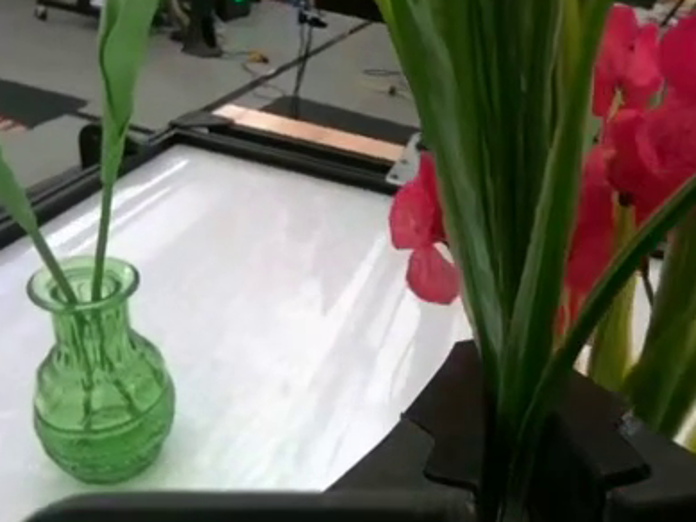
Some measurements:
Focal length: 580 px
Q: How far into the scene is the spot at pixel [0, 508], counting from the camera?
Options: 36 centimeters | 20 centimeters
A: 36 centimeters
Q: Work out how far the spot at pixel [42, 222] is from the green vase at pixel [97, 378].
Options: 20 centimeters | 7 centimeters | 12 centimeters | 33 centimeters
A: 33 centimeters
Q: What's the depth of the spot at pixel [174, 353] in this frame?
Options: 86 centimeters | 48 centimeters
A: 48 centimeters
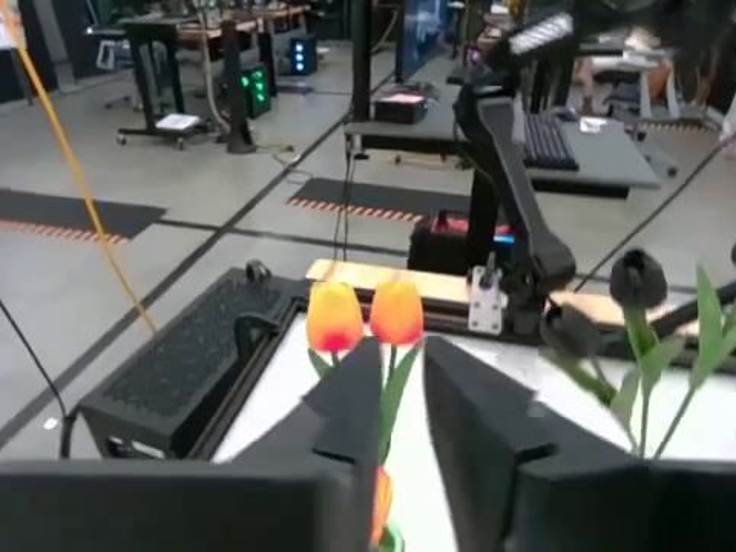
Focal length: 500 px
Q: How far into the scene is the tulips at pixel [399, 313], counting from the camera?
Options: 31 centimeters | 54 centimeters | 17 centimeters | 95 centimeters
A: 31 centimeters
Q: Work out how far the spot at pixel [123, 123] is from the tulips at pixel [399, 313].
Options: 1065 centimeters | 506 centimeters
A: 506 centimeters
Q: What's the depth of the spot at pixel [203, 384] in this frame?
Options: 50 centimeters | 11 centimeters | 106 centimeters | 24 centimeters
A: 106 centimeters
